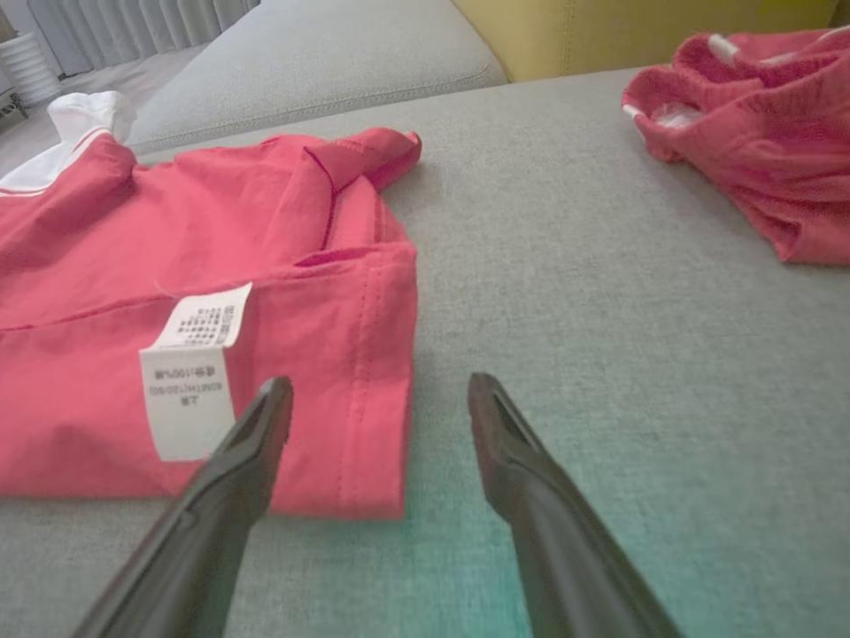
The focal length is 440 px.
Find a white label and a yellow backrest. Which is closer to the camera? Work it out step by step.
White label: pixel (191, 382), depth ≈ 12.5 cm
Yellow backrest: pixel (648, 27), depth ≈ 43.1 cm
Compare the depths: 12.5 < 43.1
Closer to the camera: white label
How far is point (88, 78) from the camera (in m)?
3.06
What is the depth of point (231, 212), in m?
0.24
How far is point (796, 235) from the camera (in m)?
0.16
